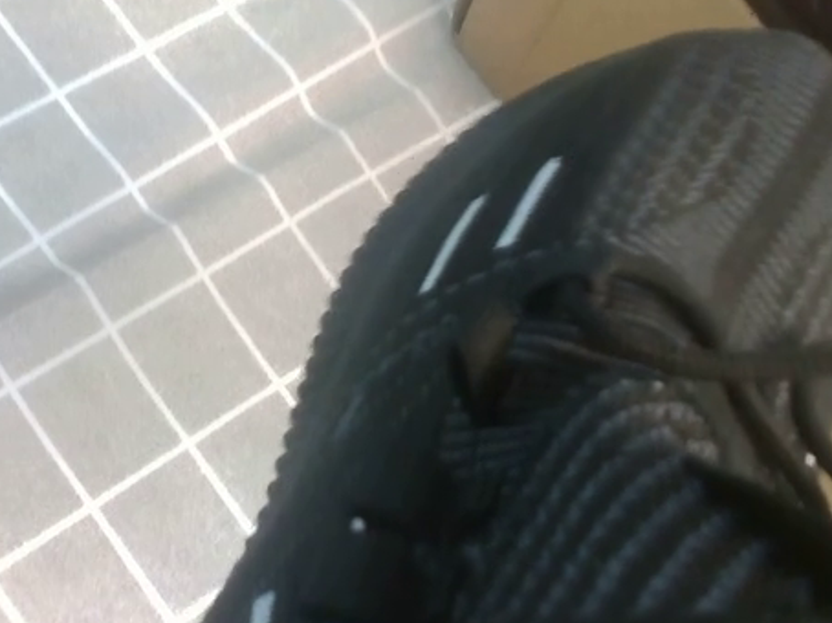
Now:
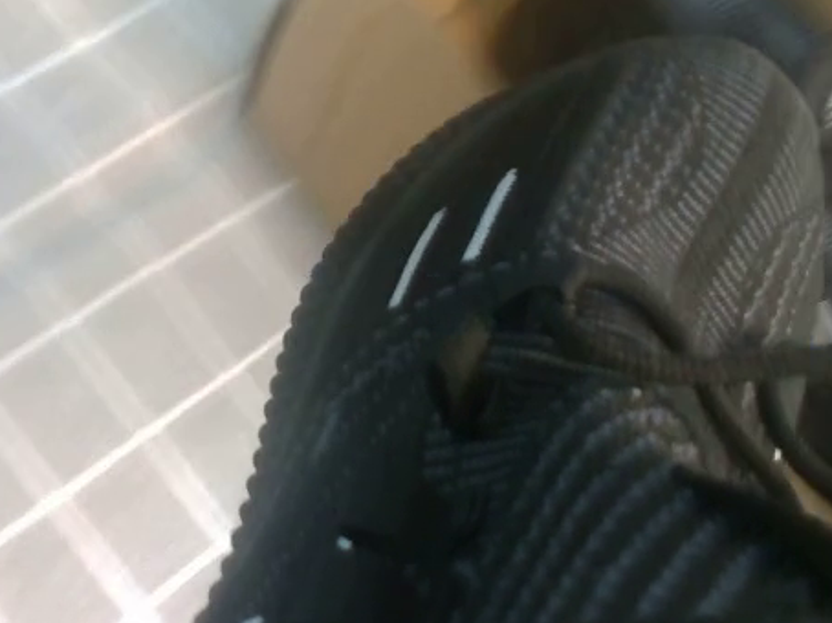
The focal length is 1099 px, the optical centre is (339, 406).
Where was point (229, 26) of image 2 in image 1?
out of view
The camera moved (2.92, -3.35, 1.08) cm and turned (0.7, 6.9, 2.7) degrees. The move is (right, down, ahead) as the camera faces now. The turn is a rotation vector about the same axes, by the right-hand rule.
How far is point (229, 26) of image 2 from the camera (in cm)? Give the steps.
Match in image 1: out of view, so can't triangulate
Estimated depth ≈ 45.6 cm
